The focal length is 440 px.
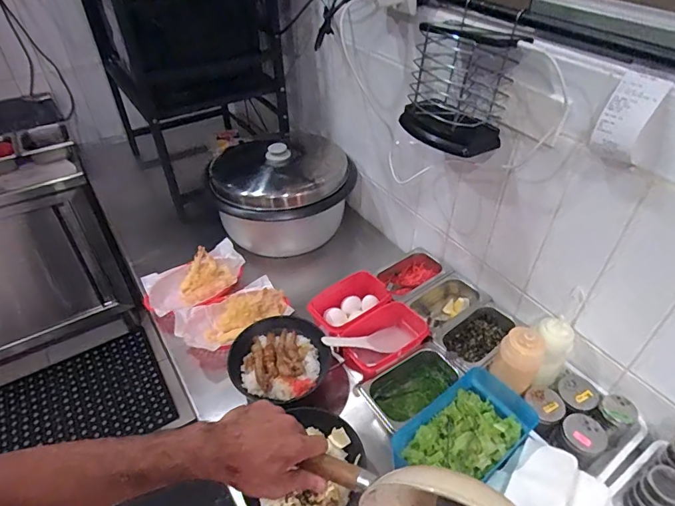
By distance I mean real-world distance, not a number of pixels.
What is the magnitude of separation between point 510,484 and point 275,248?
719mm

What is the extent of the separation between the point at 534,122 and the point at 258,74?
2.608 feet

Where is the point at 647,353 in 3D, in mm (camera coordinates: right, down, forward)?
(469, 152, 668)

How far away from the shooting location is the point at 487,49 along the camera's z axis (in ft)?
2.17

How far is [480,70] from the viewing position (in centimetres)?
68.3

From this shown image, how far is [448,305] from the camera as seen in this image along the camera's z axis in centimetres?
96.9

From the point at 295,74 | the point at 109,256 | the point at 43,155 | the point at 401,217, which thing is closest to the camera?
the point at 401,217

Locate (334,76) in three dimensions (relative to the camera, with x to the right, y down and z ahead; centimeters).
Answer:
(-0.8, -45.7, 114.2)

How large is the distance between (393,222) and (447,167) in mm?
330

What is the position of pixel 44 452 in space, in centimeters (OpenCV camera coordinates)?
(-28.1, 19.1, 42.3)

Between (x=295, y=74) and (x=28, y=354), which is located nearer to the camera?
(x=295, y=74)

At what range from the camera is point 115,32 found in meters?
1.42

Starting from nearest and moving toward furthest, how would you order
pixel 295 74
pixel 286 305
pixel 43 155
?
1. pixel 286 305
2. pixel 295 74
3. pixel 43 155

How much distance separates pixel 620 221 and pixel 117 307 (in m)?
1.81

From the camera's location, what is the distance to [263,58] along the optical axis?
1133 mm

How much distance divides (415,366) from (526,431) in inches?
8.32

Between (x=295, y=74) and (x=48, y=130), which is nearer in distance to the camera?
(x=295, y=74)

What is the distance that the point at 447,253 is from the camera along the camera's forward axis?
1.00 metres

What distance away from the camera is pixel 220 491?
1.40m

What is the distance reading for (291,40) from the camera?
44.38 inches

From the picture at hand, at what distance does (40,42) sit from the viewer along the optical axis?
5.635ft

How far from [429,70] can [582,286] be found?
17.51 inches

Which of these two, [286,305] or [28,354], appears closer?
[286,305]
